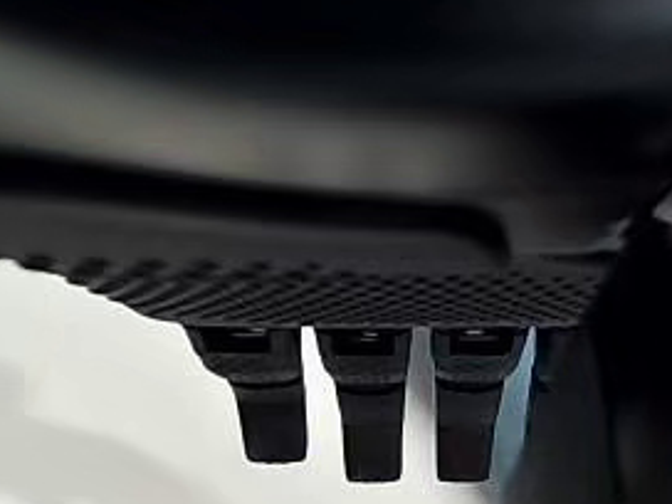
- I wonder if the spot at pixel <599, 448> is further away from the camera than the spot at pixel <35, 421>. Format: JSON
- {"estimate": false}
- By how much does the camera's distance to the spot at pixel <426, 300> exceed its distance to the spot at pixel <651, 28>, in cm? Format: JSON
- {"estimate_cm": 4.0}
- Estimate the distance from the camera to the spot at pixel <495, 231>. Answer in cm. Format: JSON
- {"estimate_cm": 6.9}
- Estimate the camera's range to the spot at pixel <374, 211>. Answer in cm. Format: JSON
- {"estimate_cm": 6.6}
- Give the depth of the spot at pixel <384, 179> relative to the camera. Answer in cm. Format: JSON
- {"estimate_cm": 6.2}
